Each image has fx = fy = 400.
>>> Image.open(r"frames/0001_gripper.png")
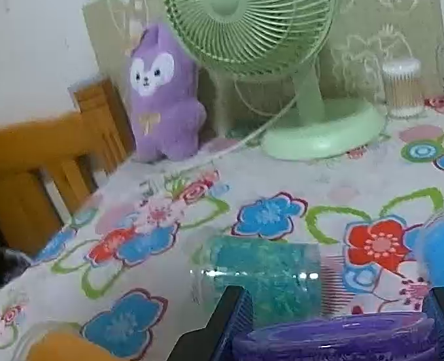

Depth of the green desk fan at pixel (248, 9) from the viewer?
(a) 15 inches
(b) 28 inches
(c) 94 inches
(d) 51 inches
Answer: (a)
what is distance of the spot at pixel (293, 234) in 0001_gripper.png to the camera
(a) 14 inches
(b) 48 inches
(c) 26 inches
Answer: (a)
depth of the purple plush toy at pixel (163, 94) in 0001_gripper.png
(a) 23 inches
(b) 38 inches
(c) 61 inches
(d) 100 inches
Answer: (a)
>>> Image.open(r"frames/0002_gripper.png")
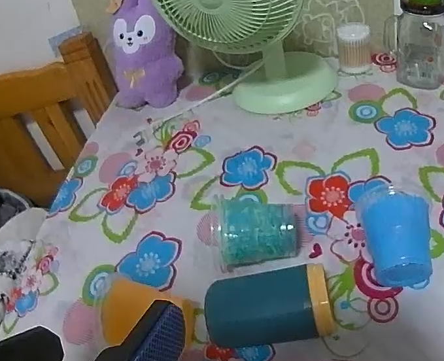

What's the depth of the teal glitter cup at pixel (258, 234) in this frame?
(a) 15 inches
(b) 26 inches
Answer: (a)
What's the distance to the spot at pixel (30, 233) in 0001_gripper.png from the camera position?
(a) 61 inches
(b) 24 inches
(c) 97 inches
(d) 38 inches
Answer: (d)
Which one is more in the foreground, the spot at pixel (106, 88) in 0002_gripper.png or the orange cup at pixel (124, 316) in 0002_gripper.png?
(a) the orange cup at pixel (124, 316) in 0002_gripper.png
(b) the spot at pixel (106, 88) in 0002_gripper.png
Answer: (a)
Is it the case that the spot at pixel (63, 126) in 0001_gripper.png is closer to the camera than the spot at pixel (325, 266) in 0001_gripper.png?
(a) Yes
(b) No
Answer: (b)
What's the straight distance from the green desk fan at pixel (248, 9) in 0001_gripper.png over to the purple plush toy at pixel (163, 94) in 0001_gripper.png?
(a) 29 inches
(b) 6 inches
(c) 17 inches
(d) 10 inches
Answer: (d)
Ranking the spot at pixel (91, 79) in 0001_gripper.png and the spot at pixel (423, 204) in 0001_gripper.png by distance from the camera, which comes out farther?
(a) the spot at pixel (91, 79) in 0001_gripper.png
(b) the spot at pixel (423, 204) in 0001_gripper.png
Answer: (a)
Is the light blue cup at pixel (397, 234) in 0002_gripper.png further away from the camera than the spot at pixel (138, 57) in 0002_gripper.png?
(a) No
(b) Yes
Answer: (a)
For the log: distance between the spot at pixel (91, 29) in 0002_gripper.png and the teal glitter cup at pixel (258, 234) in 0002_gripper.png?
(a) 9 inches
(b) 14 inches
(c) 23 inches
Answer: (c)
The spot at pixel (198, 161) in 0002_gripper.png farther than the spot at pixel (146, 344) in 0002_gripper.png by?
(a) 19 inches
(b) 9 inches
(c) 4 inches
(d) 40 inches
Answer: (a)
